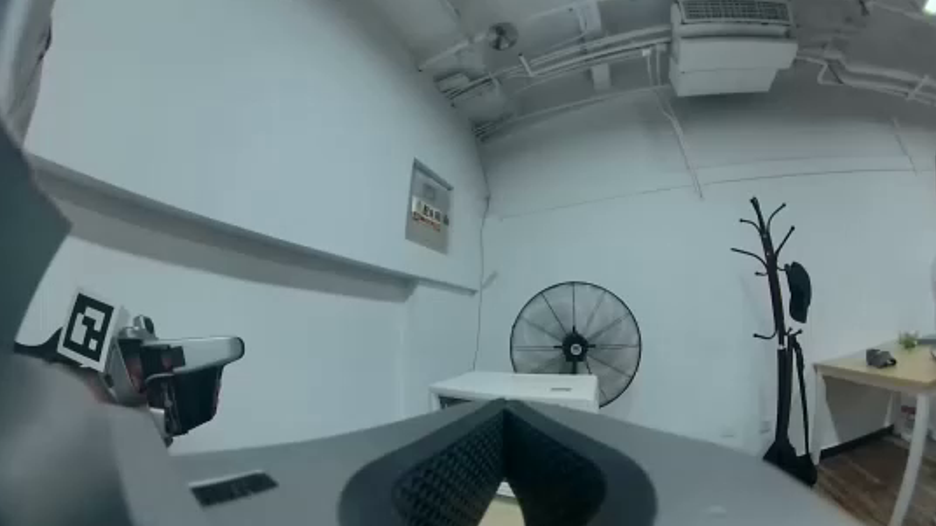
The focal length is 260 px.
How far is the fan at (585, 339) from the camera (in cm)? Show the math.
True size ≈ 75.1 cm
Opposite edges: (519, 313), (638, 361)
Size in the image = √((638 - 519)² + (361 - 313)²) = 128 px
Depth = focal length × true size / size in the image = 260 × 75.1 / 128 = 152.5 cm
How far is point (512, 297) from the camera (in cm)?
209.3
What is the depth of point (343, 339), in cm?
119.0
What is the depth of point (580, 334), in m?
1.50
